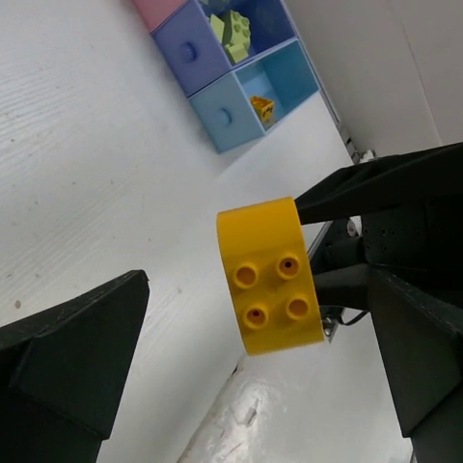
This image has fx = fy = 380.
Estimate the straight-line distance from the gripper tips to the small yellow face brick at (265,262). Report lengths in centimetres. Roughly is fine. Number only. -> 1
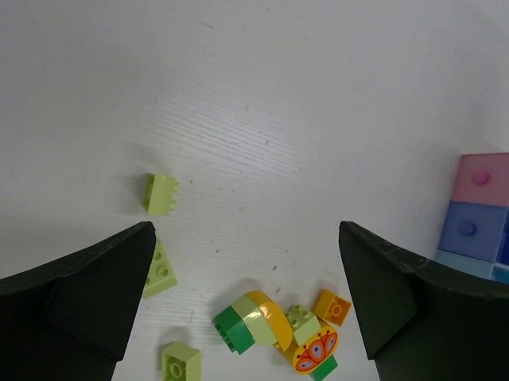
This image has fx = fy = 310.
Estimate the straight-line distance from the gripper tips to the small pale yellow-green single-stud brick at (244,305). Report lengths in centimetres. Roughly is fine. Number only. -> 19
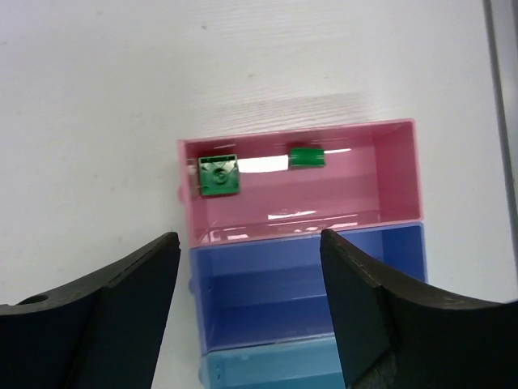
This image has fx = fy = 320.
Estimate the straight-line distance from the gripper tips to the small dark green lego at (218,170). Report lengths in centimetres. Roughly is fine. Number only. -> 13
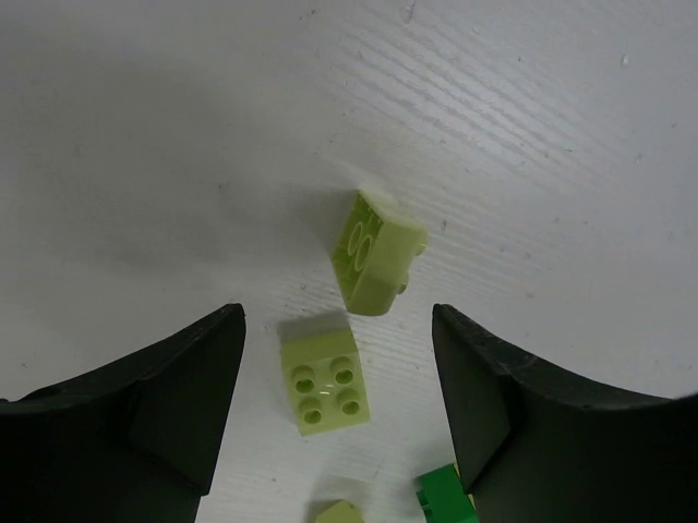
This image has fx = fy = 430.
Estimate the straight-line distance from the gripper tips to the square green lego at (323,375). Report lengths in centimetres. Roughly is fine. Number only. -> 4
